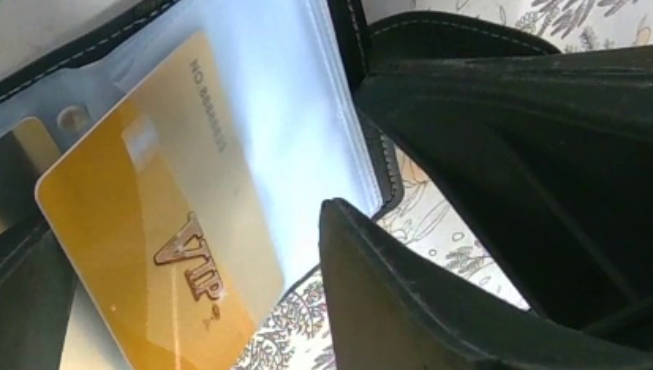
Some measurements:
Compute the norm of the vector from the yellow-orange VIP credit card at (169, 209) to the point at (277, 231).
5 centimetres
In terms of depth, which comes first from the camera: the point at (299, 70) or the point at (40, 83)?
the point at (40, 83)
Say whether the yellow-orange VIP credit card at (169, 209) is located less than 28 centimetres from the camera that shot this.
yes
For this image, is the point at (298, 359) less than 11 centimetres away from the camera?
no
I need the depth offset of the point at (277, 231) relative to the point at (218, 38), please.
4 centimetres
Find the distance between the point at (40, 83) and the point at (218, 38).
4 centimetres
